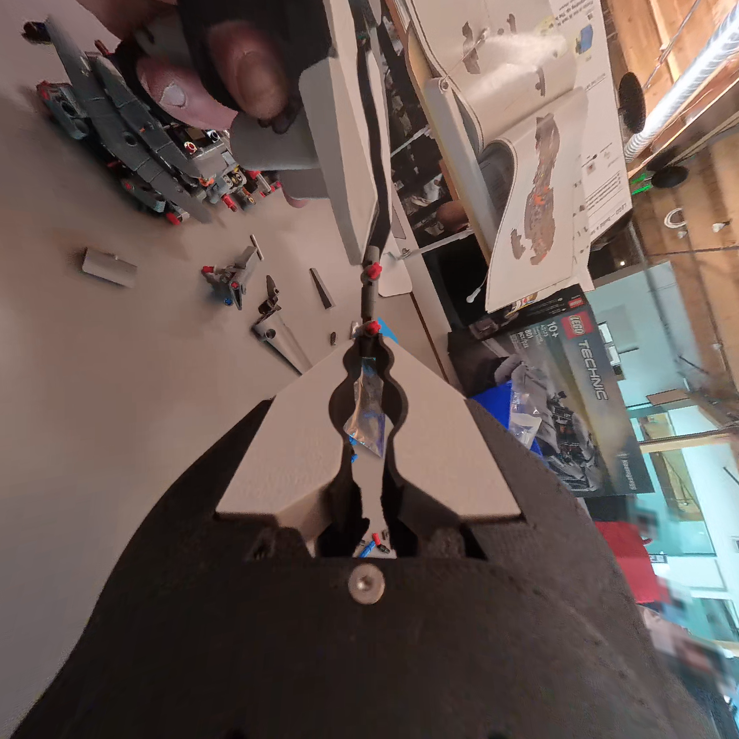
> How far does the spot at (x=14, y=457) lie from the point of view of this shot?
13.0 centimeters.
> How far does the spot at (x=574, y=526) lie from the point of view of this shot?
6.2 centimeters.
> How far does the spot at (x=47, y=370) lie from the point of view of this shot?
14.7 centimeters.
